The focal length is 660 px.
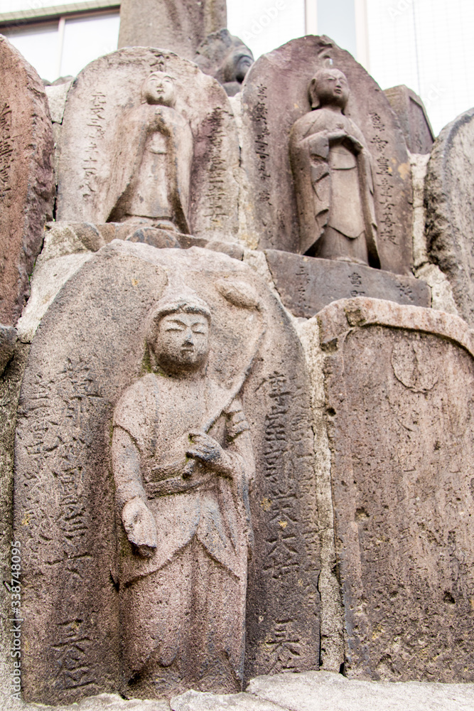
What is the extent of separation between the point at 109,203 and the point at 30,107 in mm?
735

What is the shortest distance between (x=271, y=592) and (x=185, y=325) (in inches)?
53.3

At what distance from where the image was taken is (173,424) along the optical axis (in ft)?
10.2

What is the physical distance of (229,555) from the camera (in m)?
2.92

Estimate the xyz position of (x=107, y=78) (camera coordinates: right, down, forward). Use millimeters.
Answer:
(-944, -2020, 4836)

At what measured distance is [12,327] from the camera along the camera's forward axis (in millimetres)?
3369

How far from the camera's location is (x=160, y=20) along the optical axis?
275 inches

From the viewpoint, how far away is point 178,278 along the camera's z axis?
360cm

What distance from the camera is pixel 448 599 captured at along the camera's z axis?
331cm

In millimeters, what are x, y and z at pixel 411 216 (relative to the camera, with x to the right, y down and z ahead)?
(1332, -1063, 5070)

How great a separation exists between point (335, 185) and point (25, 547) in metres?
3.20

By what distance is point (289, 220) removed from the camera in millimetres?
4719

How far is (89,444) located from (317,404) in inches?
47.8

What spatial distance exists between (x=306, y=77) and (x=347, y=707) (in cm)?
448

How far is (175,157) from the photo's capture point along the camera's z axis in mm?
4453

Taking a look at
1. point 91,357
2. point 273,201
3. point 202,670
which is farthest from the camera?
point 273,201

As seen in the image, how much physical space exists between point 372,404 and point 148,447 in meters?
1.24

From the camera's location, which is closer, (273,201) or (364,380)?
(364,380)

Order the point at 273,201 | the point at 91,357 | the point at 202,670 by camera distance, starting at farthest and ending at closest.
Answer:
the point at 273,201 > the point at 91,357 > the point at 202,670

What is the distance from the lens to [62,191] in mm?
4371

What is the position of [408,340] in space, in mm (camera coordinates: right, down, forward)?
(958, -81, 3691)

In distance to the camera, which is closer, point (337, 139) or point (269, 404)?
point (269, 404)

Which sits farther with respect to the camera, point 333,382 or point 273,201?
point 273,201
